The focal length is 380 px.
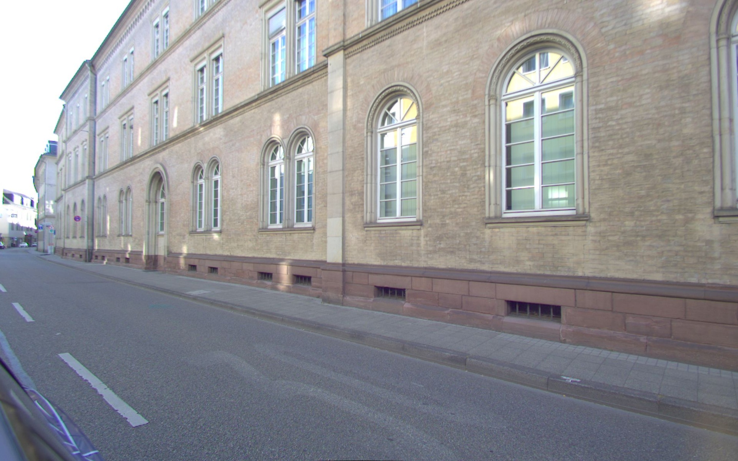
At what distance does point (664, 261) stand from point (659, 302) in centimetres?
51

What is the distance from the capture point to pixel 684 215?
15.4 ft

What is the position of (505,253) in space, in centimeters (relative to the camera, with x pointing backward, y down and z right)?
(-622, 39, 231)

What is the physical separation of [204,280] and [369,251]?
8.69 meters

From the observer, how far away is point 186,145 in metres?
16.2

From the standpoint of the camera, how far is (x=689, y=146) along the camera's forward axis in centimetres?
468

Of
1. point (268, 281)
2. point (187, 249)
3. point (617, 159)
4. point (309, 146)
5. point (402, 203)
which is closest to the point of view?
point (617, 159)

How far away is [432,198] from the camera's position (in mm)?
7242

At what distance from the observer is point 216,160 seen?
46.7 ft

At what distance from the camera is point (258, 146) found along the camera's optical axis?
1216 centimetres

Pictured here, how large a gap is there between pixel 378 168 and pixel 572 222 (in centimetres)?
413

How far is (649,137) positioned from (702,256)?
61.3 inches

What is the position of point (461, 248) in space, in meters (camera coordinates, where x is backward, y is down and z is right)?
(-6.78, 0.34, 1.74)

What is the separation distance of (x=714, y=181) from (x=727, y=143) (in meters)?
0.42

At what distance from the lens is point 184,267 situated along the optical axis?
1587 centimetres

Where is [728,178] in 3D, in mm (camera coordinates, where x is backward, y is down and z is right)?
(-4415, -571, 4200)

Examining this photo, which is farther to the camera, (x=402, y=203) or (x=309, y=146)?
(x=309, y=146)

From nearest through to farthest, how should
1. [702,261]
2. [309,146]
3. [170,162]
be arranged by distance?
[702,261] → [309,146] → [170,162]

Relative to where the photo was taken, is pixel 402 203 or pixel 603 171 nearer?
pixel 603 171

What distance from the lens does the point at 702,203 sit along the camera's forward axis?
4.59 m

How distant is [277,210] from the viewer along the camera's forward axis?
11.7 metres

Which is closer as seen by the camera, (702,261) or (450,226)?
(702,261)

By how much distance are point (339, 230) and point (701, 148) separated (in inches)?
250
